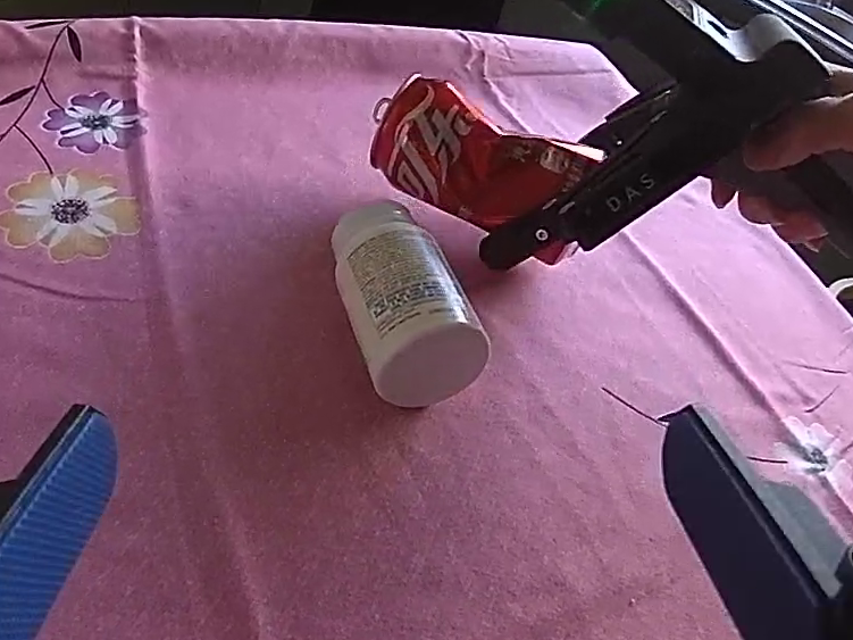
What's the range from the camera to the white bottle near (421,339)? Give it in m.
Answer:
Around 0.241m.
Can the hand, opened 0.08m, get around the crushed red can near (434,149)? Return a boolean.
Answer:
True
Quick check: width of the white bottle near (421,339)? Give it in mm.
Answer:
My estimate is 43mm.
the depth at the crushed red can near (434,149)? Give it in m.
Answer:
Its depth is about 0.335m.
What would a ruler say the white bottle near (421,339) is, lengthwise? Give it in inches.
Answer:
I'd say 3.4in.
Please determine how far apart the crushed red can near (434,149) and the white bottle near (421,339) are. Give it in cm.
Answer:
Close to 12.1cm.
